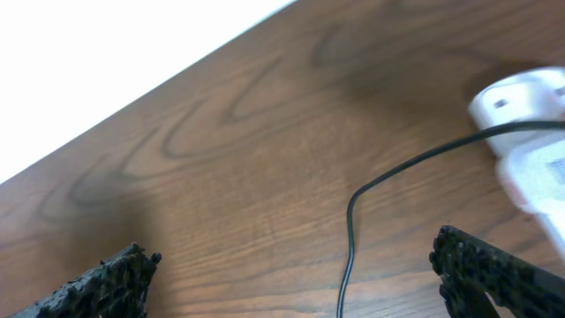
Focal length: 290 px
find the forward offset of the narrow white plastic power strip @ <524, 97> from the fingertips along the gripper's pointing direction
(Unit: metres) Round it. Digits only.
0.15
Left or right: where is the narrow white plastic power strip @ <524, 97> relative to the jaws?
right
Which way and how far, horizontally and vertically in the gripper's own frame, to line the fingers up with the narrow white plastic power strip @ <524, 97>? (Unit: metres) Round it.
right by 0.19, then up by 0.02
